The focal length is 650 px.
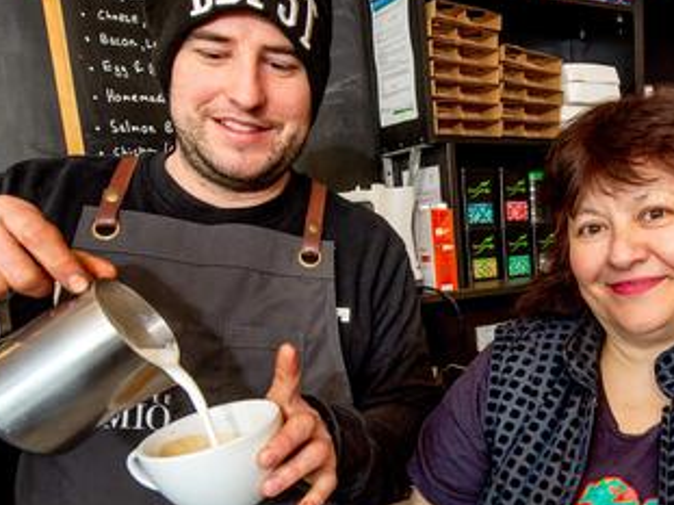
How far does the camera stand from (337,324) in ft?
3.99

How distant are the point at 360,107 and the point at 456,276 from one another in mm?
671

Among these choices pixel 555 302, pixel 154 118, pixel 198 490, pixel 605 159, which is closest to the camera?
pixel 198 490

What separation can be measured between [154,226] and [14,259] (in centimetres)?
37

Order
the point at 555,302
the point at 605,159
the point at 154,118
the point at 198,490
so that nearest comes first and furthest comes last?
the point at 198,490
the point at 605,159
the point at 555,302
the point at 154,118

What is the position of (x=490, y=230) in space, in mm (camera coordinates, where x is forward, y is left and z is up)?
(2227, -540, 76)

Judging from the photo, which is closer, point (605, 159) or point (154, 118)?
point (605, 159)

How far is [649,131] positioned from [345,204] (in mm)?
597

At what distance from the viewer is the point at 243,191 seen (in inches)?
49.1

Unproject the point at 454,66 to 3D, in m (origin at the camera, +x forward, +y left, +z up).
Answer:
(2.13, -0.39, 0.60)

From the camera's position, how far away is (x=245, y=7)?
1.15 m

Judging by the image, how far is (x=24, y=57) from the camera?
1.92 metres

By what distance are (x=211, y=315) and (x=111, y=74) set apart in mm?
1042

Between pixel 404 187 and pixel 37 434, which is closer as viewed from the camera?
pixel 37 434

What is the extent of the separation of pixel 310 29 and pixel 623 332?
79 centimetres

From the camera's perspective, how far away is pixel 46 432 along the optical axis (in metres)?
0.91

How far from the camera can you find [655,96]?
1.15 m

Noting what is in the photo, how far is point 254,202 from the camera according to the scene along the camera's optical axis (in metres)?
1.27

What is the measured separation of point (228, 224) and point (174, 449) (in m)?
0.43

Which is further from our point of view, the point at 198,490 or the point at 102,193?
the point at 102,193

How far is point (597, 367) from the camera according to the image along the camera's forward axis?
1.19m

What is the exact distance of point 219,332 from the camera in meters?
1.18

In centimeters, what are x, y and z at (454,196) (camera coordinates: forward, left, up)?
(210, -39, 18)
